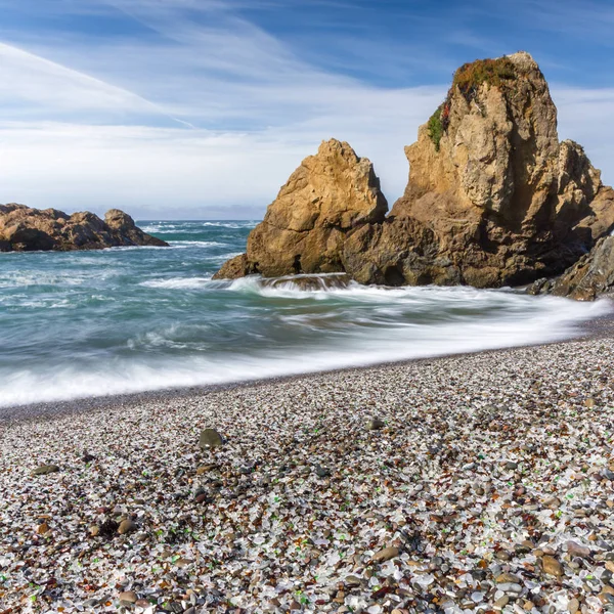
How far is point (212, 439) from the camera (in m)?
6.50
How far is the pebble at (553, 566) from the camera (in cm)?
376.0
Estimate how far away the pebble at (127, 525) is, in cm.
474.6
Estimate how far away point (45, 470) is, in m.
6.03
